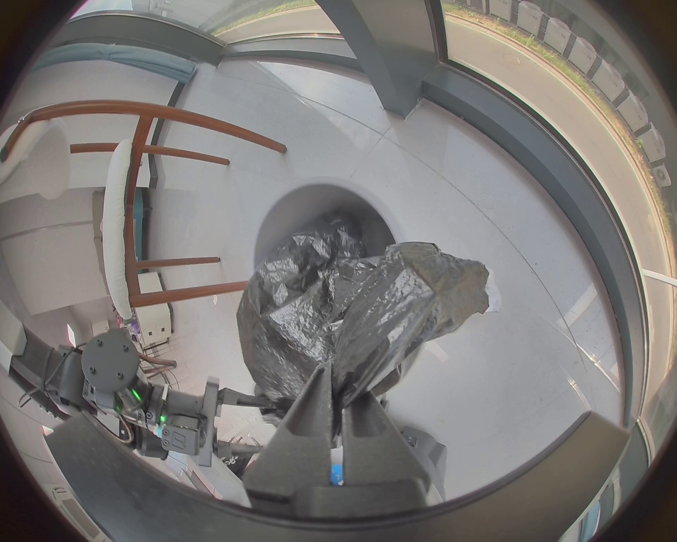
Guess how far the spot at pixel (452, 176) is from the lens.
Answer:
That's 0.282 m.
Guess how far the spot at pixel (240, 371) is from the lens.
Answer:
That's 0.756 m.
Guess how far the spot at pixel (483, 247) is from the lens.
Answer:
That's 0.278 m.
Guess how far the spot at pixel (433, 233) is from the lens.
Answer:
That's 0.318 m.
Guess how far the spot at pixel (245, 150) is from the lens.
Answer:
That's 0.521 m.
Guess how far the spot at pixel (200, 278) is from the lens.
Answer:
That's 0.812 m.
